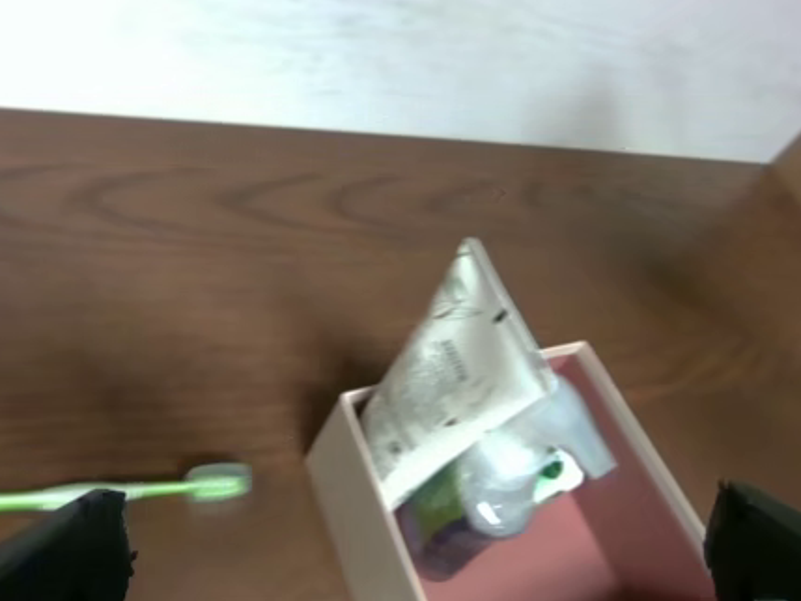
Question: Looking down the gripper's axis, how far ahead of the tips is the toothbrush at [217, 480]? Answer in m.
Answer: Roughly 0.200 meters

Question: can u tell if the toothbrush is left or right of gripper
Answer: Left

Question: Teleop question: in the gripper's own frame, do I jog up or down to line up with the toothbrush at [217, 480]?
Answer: Down

